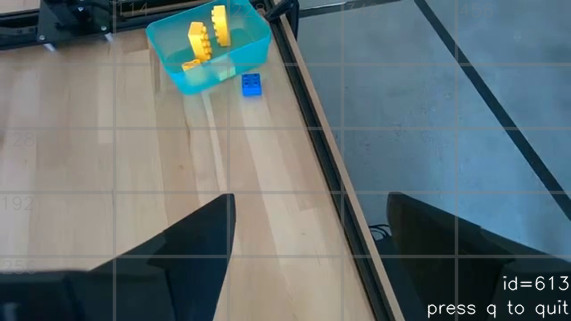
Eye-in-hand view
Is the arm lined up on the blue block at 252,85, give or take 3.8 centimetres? No
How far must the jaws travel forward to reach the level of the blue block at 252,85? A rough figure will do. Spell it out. Forty-two centimetres
